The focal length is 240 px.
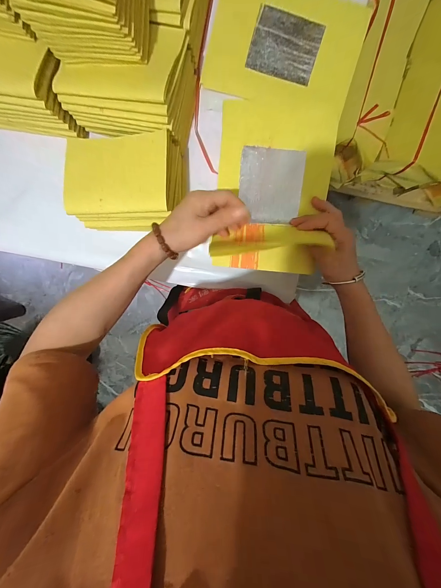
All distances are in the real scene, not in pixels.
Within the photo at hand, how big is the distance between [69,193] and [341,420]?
17.23 inches

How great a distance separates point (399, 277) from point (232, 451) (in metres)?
1.540

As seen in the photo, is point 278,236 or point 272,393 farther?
point 278,236

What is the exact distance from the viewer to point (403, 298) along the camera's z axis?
4.400 ft

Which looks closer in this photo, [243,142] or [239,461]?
[239,461]

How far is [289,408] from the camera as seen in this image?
179 millimetres

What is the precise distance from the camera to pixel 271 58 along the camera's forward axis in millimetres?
379

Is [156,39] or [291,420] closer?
[291,420]

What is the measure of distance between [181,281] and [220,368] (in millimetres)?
280

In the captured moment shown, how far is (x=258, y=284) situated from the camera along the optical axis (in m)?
0.438

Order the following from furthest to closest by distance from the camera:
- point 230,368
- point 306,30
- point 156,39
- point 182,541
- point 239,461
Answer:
point 306,30, point 156,39, point 230,368, point 239,461, point 182,541

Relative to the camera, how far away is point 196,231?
27.9 centimetres

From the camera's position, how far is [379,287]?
4.397ft

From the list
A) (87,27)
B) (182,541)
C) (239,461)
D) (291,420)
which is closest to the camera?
(182,541)

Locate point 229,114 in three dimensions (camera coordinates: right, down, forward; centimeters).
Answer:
(1.2, -24.9, 33.4)

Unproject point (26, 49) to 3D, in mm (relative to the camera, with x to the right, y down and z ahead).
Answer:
(-315, -397, 391)

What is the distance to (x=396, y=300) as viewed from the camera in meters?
1.342

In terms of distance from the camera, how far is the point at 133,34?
28.1 cm

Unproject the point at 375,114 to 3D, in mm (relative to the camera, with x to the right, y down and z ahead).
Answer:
(505, -584, 785)

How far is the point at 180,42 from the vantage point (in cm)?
31.9

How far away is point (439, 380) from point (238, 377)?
6.038 ft

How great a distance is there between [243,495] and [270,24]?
1.903 feet

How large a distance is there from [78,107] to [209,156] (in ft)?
0.658
